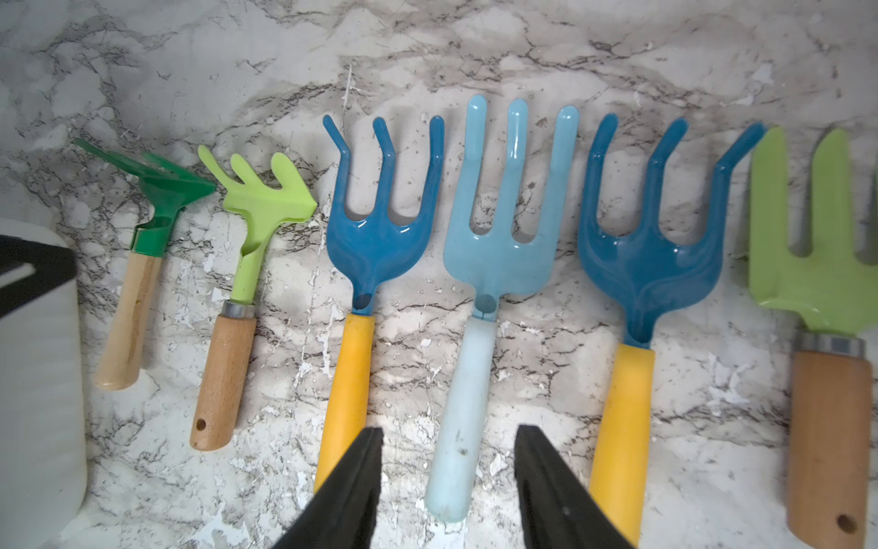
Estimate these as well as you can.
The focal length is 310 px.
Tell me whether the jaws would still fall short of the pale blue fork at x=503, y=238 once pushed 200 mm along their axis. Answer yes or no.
No.
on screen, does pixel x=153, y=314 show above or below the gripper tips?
Above.
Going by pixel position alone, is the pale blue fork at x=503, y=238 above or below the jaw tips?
Above.
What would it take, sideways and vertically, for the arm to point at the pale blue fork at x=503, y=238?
Right 36 mm; up 25 mm.
